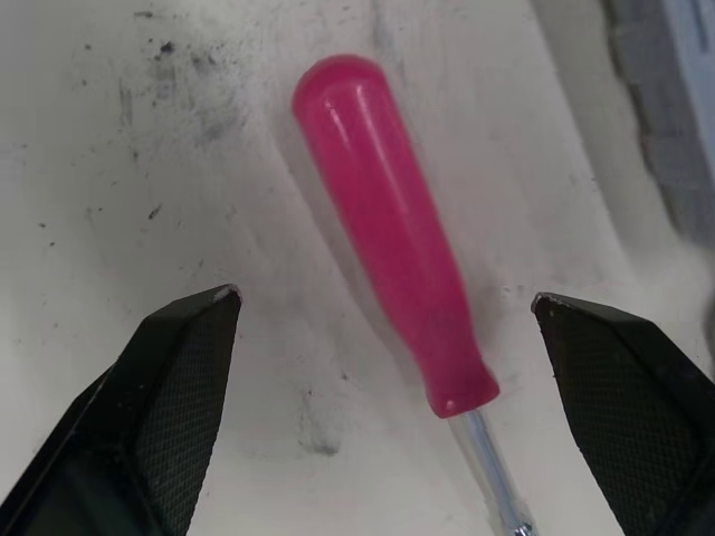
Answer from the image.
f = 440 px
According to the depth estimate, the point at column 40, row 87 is 9.2 centimetres from the camera.
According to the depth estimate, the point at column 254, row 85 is 9.4 centimetres from the camera.
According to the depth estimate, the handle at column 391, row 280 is 9.3 centimetres from the camera.
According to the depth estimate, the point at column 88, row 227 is 10.1 centimetres from the camera.
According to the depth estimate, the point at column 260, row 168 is 10.0 centimetres from the camera.
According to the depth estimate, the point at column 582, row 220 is 10.6 centimetres from the camera.
